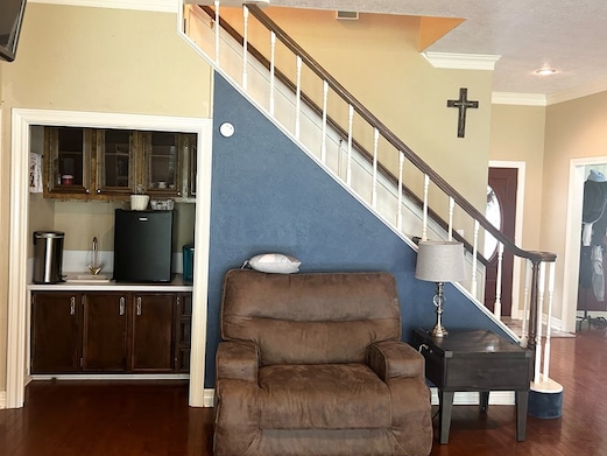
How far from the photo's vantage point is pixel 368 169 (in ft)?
15.7

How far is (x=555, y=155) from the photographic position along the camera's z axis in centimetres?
682

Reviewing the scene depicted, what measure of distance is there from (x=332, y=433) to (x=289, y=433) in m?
0.24

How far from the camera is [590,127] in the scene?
6210 millimetres

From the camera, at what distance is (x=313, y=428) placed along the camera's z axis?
10.3 ft

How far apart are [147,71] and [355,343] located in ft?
7.51

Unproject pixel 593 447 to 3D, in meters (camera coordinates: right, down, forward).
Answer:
(1.82, 1.37, 3.67)

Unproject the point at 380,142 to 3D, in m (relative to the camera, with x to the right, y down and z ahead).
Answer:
(0.69, -0.77, 5.19)

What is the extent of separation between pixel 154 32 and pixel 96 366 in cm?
250

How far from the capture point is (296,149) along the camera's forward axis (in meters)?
4.03

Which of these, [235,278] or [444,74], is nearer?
[235,278]

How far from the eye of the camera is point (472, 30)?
14.3 feet

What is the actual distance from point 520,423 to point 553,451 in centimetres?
24

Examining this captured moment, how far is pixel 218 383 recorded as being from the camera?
3.19m

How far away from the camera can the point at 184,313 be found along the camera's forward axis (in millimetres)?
4415

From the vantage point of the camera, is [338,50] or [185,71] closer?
[185,71]

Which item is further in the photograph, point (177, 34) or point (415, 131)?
point (415, 131)

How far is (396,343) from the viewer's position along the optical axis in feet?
11.9

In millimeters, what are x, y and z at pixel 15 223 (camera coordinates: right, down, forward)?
(-1943, -32, 3840)

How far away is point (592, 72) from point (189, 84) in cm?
401

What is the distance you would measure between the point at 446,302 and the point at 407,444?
4.15 feet
